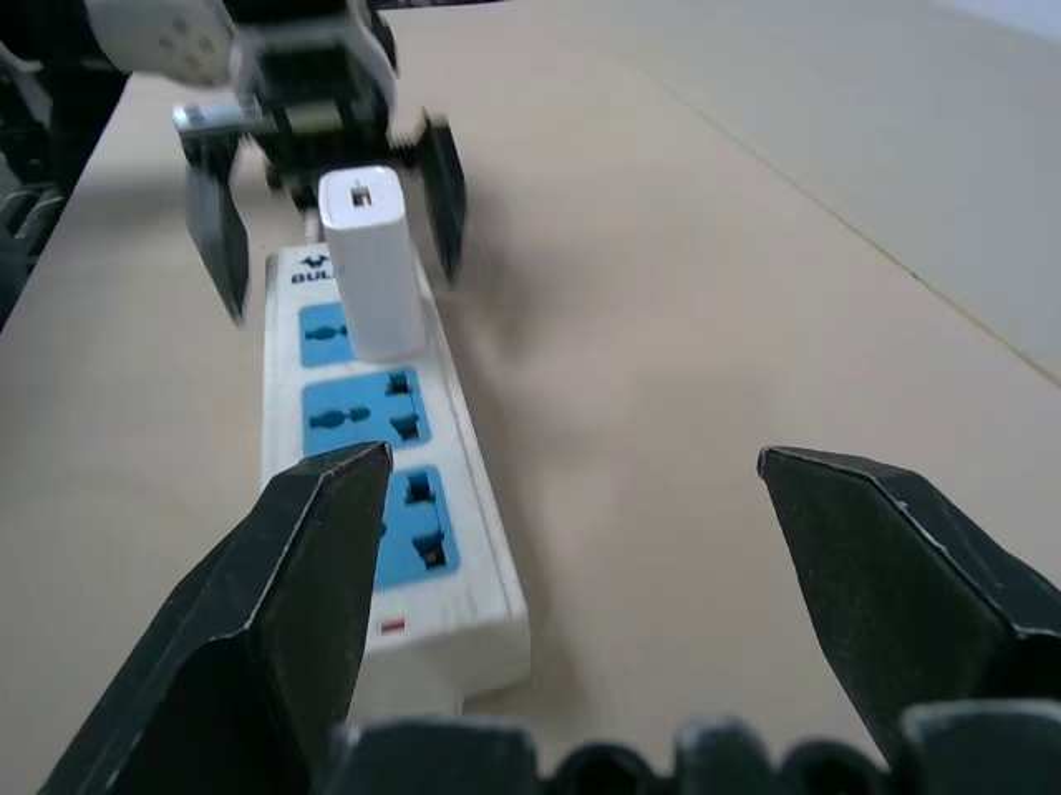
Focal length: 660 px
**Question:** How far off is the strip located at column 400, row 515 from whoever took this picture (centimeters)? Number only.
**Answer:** 16

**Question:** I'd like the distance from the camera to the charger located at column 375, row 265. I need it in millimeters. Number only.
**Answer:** 178

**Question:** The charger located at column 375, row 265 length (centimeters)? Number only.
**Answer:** 6

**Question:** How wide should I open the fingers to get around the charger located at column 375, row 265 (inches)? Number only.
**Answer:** 1

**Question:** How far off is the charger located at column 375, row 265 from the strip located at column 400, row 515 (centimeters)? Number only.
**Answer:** 7

